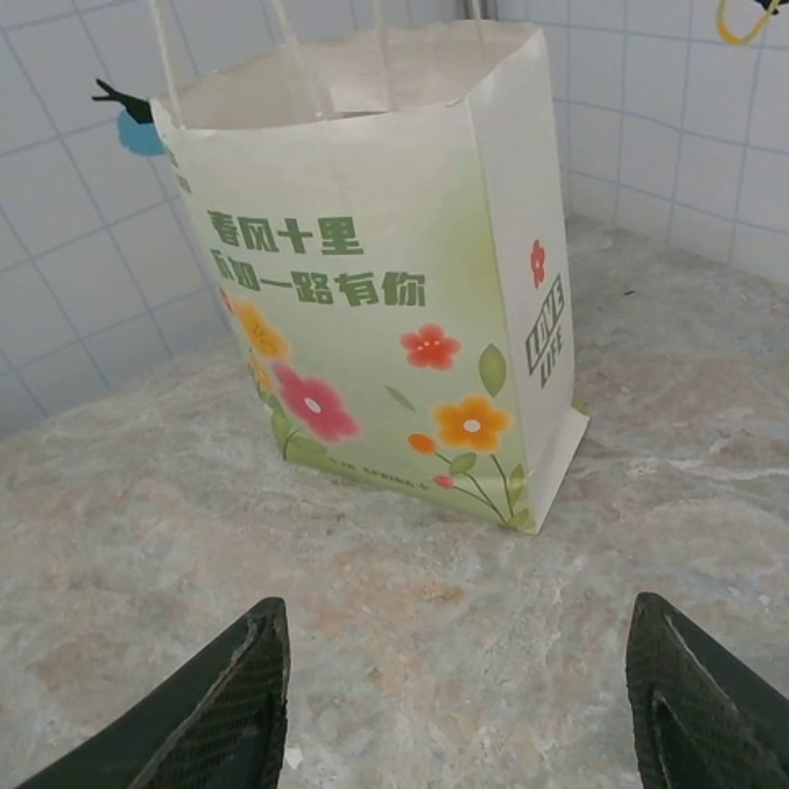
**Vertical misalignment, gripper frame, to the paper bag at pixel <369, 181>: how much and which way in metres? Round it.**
0.04 m up

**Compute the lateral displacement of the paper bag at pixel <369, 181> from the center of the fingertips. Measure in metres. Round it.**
0.04 m to the left

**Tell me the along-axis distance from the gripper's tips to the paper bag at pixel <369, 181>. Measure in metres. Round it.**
0.21 m

